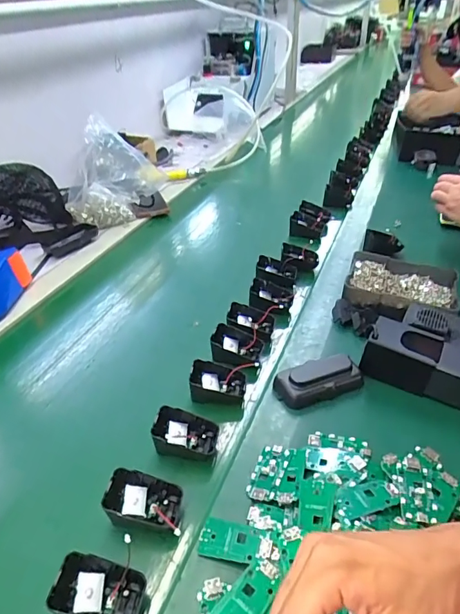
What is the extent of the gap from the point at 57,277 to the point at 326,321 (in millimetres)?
518

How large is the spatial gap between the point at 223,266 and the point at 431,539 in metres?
0.77

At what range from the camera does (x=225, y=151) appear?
132.9 cm

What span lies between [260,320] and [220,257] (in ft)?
1.19

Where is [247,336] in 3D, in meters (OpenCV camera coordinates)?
(0.024, 0.040, 0.594)

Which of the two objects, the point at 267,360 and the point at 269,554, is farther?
the point at 267,360

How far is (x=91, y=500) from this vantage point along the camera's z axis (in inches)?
22.39

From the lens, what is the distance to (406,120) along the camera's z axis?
4.153 ft

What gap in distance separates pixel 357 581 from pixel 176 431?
0.28 metres

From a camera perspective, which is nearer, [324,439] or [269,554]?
[269,554]

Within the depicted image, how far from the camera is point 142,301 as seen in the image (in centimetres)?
71.0

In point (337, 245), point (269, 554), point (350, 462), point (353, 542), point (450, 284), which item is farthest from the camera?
point (337, 245)

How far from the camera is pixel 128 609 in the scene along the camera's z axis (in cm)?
35.1

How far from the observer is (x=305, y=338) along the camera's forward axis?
616 mm

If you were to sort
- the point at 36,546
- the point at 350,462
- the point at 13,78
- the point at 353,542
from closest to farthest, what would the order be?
the point at 353,542 → the point at 350,462 → the point at 36,546 → the point at 13,78

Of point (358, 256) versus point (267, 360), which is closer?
point (267, 360)

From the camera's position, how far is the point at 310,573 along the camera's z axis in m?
0.23

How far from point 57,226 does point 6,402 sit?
478mm

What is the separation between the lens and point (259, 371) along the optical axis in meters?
0.59

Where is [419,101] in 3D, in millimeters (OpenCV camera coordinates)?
(517, -559, 1194)

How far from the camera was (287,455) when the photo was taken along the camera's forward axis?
17.86 inches

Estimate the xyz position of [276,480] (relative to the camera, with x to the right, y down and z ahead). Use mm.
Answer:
(46, 171, 432)
